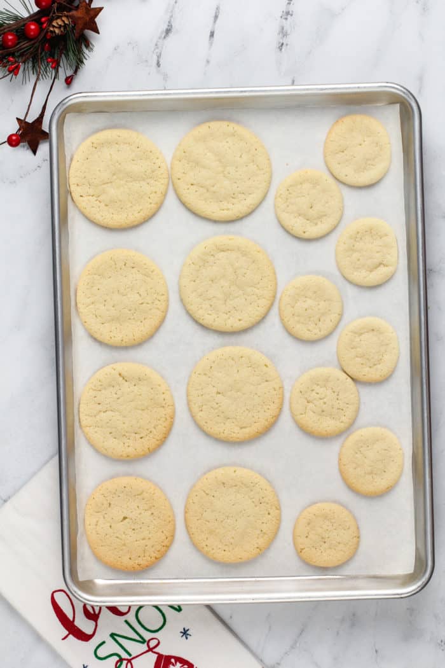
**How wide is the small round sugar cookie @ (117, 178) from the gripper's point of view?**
3.5 in

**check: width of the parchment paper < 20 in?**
yep

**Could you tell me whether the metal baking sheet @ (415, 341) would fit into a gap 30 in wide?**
yep

